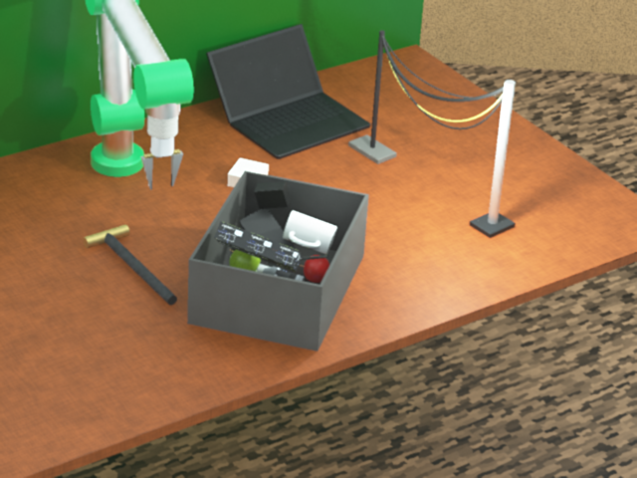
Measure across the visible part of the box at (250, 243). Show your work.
True size ≈ 18.9 cm
Edge pixels: (217, 231), (298, 261)
Size in pixels = sqrt((298 - 217)^2 + (261 - 231)^2) = 86 px
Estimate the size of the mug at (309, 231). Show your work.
True size ≈ 10.8 cm
Edge pixels: (287, 224), (332, 240)
Size in pixels = sqrt((332 - 287)^2 + (240 - 224)^2) = 48 px
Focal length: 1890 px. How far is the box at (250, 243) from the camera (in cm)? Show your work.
Distance from the camera = focal length * true size / size in pixels = 1890 * 18.9 / 86 = 415.4 cm
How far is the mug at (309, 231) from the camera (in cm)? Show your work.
Distance from the camera = focal length * true size / size in pixels = 1890 * 10.8 / 48 = 425.2 cm
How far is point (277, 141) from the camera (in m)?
4.834
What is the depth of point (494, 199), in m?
4.519
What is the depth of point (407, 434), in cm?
535.7
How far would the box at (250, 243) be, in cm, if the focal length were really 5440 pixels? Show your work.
Distance from the camera = focal length * true size / size in pixels = 5440 * 18.9 / 86 = 1195.5 cm
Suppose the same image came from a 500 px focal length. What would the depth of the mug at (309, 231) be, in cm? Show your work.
Distance from the camera = focal length * true size / size in pixels = 500 * 10.8 / 48 = 112.5 cm
